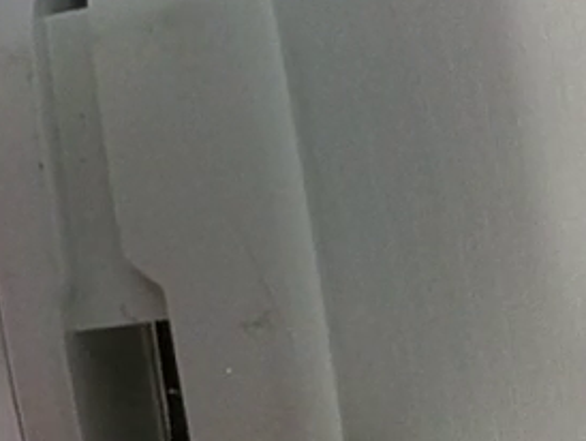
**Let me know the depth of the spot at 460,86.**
10.5 cm

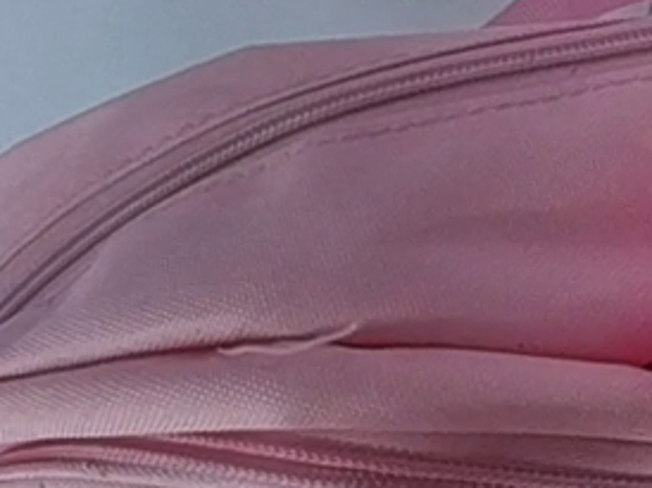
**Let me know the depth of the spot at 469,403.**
10.6 cm

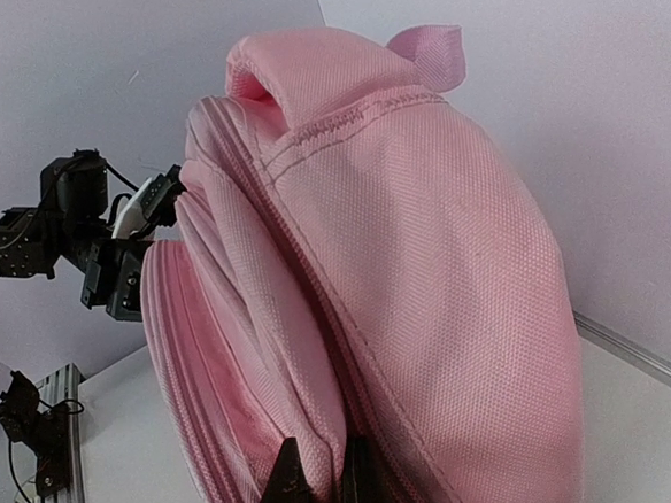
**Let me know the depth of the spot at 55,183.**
31.6 cm

